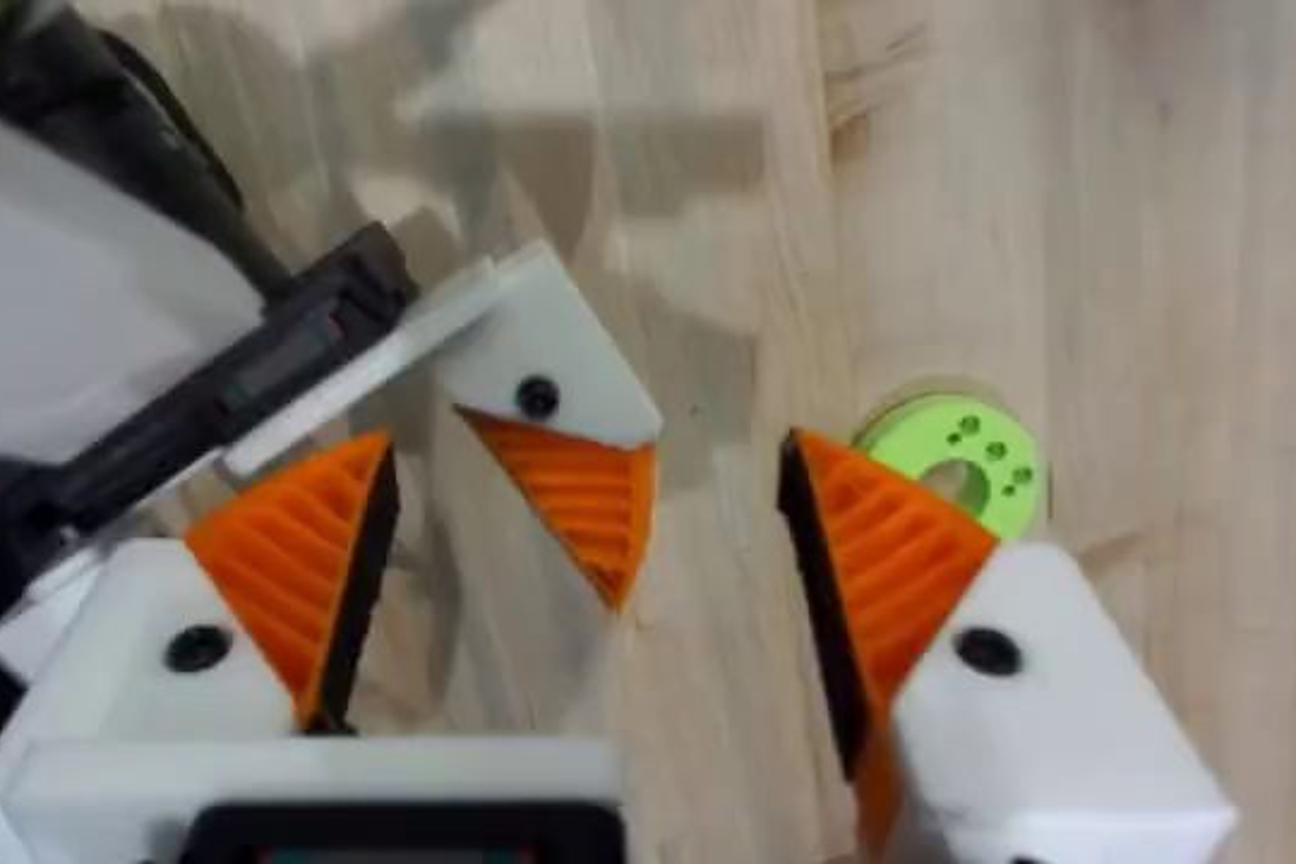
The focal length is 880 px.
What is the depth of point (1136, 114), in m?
0.373
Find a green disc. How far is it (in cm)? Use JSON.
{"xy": [939, 430], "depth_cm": 39.0}
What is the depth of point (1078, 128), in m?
0.373
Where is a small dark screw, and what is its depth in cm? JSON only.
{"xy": [200, 646], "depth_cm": 14.3}
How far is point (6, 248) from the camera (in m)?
0.130
